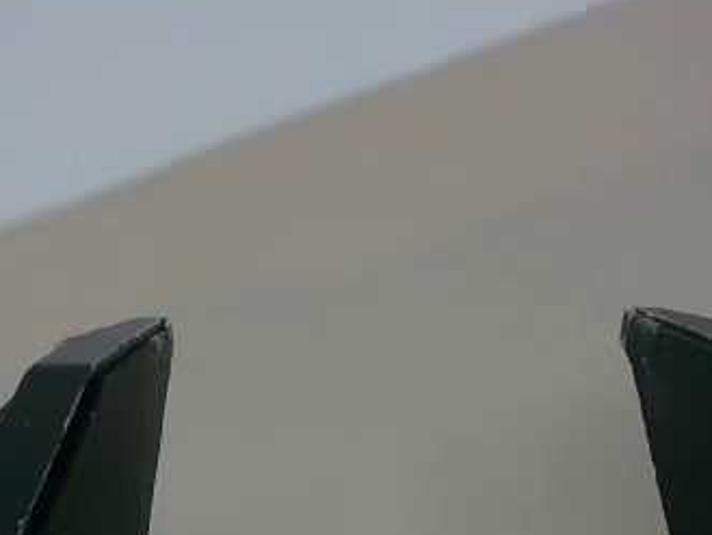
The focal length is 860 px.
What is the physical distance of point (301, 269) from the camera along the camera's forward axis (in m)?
0.442

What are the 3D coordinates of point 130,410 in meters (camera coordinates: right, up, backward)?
(-0.022, -0.014, -0.082)

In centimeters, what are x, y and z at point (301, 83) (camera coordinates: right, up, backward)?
(-3.9, 13.1, -60.6)

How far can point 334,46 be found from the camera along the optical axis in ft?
1.951

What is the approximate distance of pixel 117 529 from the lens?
3.00 inches

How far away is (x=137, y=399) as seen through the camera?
0.278 ft

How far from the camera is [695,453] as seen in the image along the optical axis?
0.087 meters

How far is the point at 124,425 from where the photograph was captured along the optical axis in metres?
0.079

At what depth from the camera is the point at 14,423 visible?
2.72 inches

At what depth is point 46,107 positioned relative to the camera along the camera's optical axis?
1.914 feet

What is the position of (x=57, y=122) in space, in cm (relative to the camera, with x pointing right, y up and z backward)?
(-21.3, 10.3, -59.2)

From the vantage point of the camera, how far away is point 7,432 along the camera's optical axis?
0.068 metres
